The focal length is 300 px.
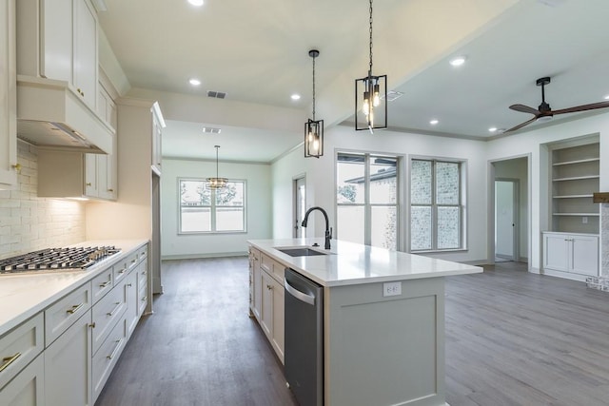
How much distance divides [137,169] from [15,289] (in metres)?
2.60

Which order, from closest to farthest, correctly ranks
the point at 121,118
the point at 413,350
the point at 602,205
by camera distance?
the point at 413,350, the point at 121,118, the point at 602,205

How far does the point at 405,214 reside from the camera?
632 centimetres

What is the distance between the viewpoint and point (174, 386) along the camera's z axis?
2.23 metres

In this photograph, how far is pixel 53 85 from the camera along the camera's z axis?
1.56 meters

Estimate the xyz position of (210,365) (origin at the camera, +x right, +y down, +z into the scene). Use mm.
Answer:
(-784, 1361, 2531)

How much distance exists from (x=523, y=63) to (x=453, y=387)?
3.58 metres

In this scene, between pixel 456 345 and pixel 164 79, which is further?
pixel 164 79

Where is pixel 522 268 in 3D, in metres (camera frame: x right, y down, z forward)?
(4.78, 1.44, 6.62)

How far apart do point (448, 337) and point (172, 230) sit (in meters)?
7.00

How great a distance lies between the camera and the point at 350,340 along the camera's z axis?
1.68m

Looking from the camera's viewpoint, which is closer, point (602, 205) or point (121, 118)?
point (121, 118)

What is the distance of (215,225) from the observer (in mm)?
8453

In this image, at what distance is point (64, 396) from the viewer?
1.48 m

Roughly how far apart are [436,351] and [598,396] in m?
1.29

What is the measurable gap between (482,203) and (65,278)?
25.1 ft

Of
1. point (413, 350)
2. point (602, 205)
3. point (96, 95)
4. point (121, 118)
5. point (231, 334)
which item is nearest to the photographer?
point (413, 350)

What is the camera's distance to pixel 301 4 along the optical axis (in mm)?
2717

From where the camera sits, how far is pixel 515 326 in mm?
3289

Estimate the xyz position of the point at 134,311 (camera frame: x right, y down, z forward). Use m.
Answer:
(-1.73, 1.10, 3.08)

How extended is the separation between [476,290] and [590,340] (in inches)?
73.0

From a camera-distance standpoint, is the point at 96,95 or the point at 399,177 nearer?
the point at 96,95

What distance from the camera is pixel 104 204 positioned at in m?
3.70
